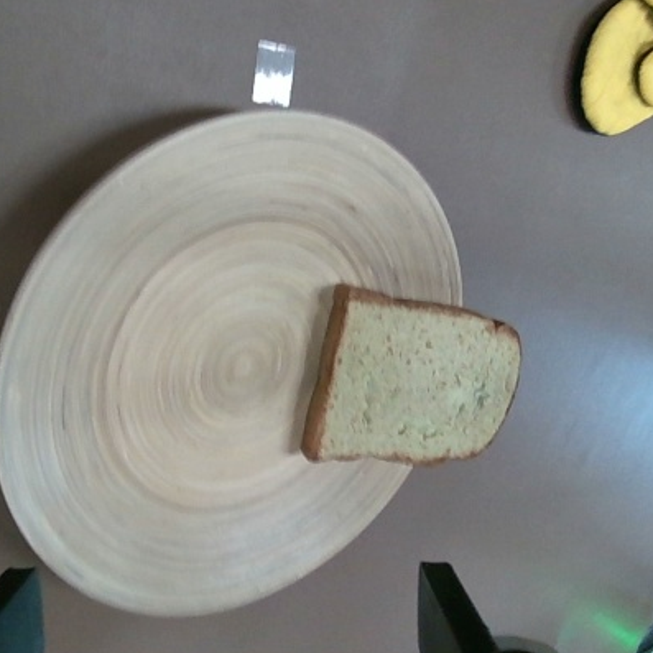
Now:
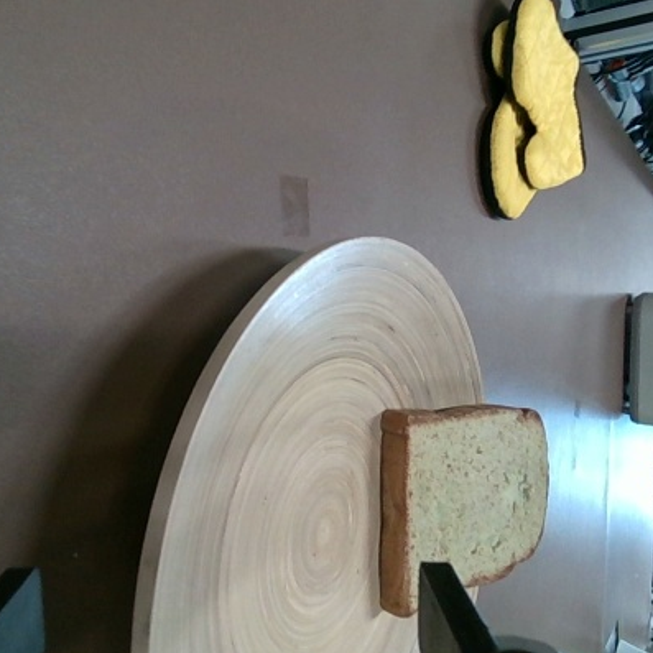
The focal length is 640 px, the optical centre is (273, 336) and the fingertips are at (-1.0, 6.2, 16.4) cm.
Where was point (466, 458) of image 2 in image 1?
[411, 347]
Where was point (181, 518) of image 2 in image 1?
[57, 294]
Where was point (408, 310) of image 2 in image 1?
[373, 194]
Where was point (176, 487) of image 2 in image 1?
[46, 265]
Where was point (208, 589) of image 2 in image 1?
[94, 361]
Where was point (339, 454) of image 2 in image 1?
[275, 307]
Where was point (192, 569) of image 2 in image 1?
[72, 338]
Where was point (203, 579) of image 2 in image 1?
[88, 351]
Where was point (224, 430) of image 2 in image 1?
[117, 243]
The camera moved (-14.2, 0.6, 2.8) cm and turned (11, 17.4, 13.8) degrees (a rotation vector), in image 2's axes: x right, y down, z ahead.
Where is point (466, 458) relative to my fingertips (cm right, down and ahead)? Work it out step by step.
Same point in image 1: (411, 347)
Lens distortion: small
Corrected for the turn = (411, 347) rotated by (-11, -17.4, -13.8) degrees = (230, 460)
Parallax in x = 230 − 466 = -236 px
Pixels from centre = 230 − 273 = -43 px
Depth = (focal length × move right − pixels from centre × move ahead) / parallax = (640 × (-14.2) − (-43) × 2.8) / (-236) = (-9088 − (-120.4)) / (-236) = -8967.6 / (-236) = 38.0 cm
Right of the camera = (x − centre x) × depth / focal length = (466 − 273) × 38.0 / 640 = 11.5 cm
Down from the camera = (y − centre y) × depth / focal length = (458 − 336) × 38.0 / 640 = 7.2 cm
From the fingertips = (right, down, depth) − fingertips = (11.5, 7.2, 38.0) − (-1.0, 6.2, 16.4) = (12.5, 1.0, 21.6) cm
Would the fingertips close on that exact spot? no
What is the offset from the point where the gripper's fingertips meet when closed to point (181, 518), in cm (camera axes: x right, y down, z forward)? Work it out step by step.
Same point in image 1: (57, 294)
Lens distortion: small
Corrected for the turn = (57, 294) rotated by (-11, -17.4, -13.8) degrees = (-186, 510)
Parallax in x = -186 − 181 = -367 px
Pixels from centre = -186 − 273 = -459 px
Depth = (focal length × move right − pixels from centre × move ahead) / parallax = (640 × (-14.2) − (-459) × 2.8) / (-367) = (-9088 − (-1285.2)) / (-367) = -7802.8 / (-367) = 21.3 cm
Right of the camera = (x − centre x) × depth / focal length = (181 − 273) × 21.3 / 640 = -3.1 cm
Down from the camera = (y − centre y) × depth / focal length = (518 − 336) × 21.3 / 640 = 6.1 cm
From the fingertips = (right, down, depth) − fingertips = (-3.1, 6.1, 21.3) − (-1.0, 6.2, 16.4) = (-2.1, -0.1, 4.9) cm
Would the fingertips close on that exact spot? no
